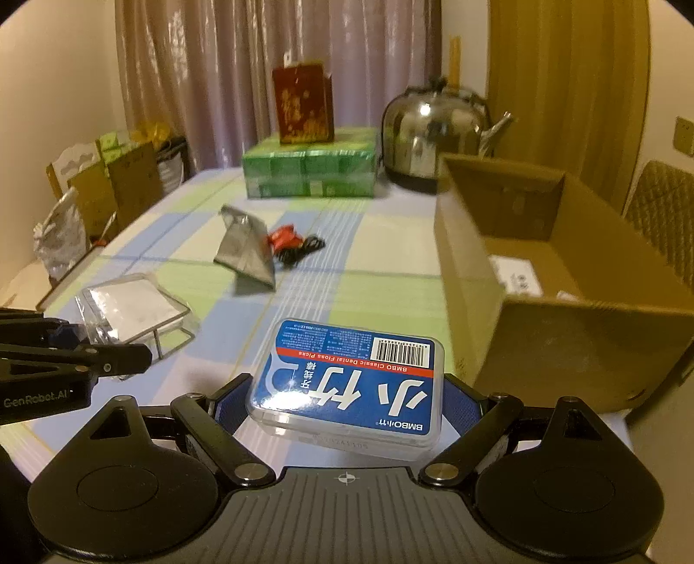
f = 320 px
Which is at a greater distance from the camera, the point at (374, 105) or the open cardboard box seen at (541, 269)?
The farther one is the point at (374, 105).
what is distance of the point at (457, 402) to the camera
Looks like 4.3 inches.
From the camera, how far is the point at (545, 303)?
Looks like 6.3 inches.
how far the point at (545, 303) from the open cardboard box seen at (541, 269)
Close to 12.0 inches.
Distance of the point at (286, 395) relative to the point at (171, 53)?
Best guess: 77.7 inches.
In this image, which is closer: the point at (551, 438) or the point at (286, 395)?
Pretty sure it's the point at (551, 438).
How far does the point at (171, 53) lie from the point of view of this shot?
The camera is 46.7 inches from the point at (171, 53).
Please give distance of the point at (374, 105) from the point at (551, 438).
approx 63.1 inches
